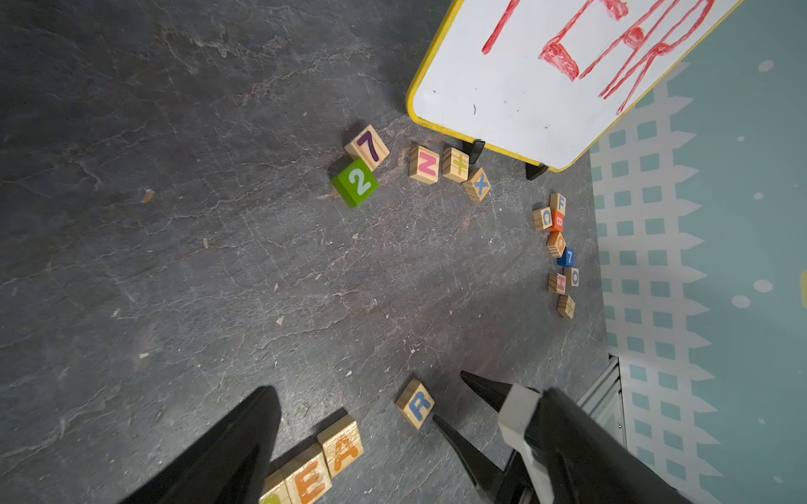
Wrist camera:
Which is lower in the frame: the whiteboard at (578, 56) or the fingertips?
the fingertips
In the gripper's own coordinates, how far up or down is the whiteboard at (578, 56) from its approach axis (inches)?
up: 4.7 inches
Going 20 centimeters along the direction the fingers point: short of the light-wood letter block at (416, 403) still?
no
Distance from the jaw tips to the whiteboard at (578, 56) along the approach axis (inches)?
11.1 inches
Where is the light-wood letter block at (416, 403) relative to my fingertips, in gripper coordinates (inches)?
right: 0.4 inches / down: 6.6 inches / forward: 4.7 inches
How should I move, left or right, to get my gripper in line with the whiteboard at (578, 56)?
right
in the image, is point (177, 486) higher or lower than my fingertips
lower
